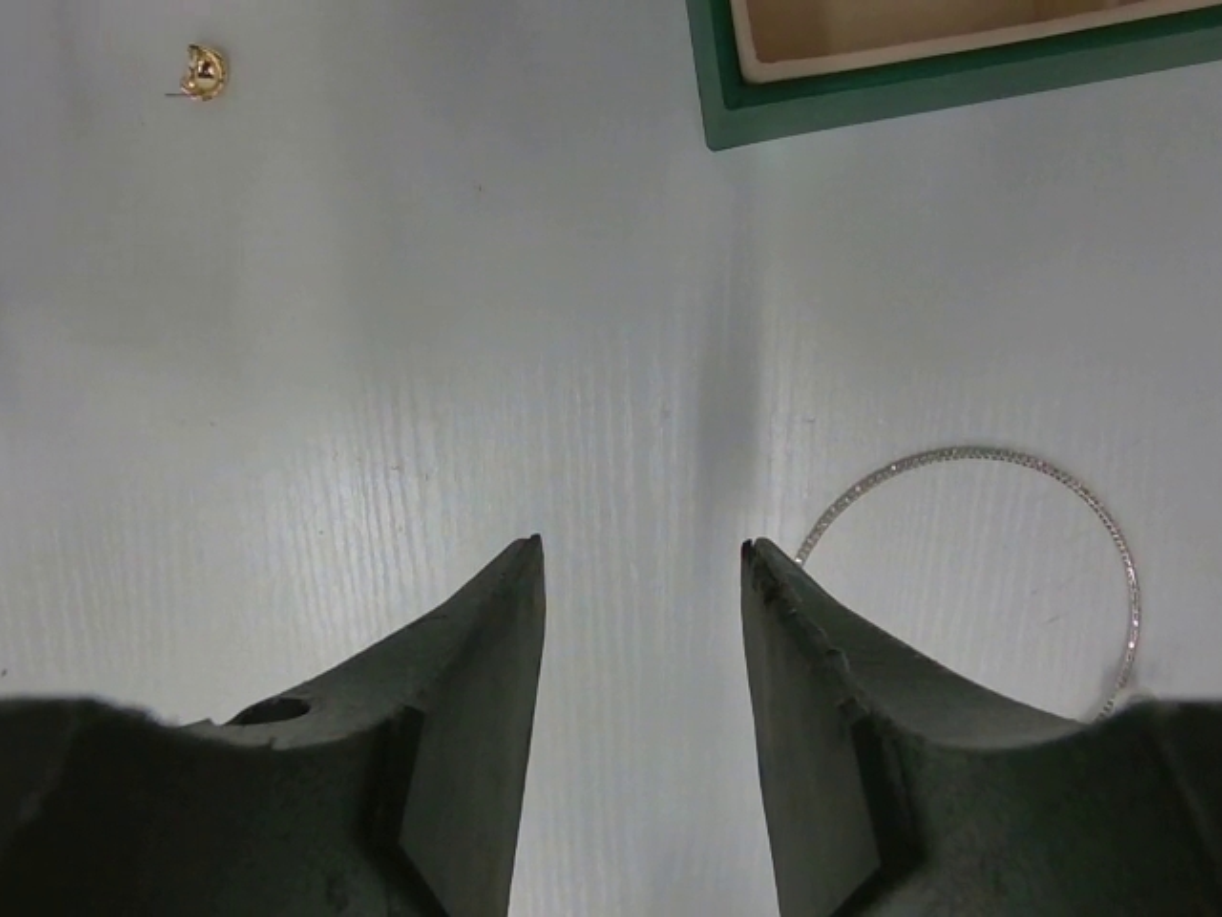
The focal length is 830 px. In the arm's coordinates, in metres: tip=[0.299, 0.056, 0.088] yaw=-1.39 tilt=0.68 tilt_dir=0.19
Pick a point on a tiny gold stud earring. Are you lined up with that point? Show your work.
Tiny gold stud earring: pixel (205, 62)
Spot straight below the gripper: (644, 462)
Gap right in the image ~ -0.109 m
Gap up in the image ~ 0.102 m
Image right, in the arm's axes = (cos(yaw), sin(yaw)) = (cos(-1.39), sin(-1.39)) = (0.180, -0.984)
Image up, in the arm's axes = (-sin(yaw), cos(yaw)) = (0.984, 0.180)
Move = gap right * image right + gap up * image up = -0.109 * (0.180, -0.984) + 0.102 * (0.984, 0.180) = (0.081, 0.126) m
Target = tip + move = (0.299, 0.056) + (0.081, 0.126) = (0.380, 0.182) m
Length of the move = sqrt(0.081**2 + 0.126**2) = 0.150 m
Lined up (within 0.02 m)? 0.150 >= 0.02, so no
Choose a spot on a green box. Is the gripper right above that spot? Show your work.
Green box: pixel (757, 113)
Spot straight below the gripper: (644, 462)
Gap right in the image ~ 0.023 m
Gap up in the image ~ 0.081 m
Image right, in the arm's axes = (cos(yaw), sin(yaw)) = (cos(-1.39), sin(-1.39)) = (0.180, -0.984)
Image up, in the arm's axes = (-sin(yaw), cos(yaw)) = (0.984, 0.180)
Move = gap right * image right + gap up * image up = 0.023 * (0.180, -0.984) + 0.081 * (0.984, 0.180) = (0.084, -0.008) m
Target = tip + move = (0.299, 0.056) + (0.084, -0.008) = (0.383, 0.048) m
Length of the move = sqrt(0.084**2 + (-0.008)**2) = 0.084 m
Lined up (within 0.02 m)? 0.084 >= 0.02, so no
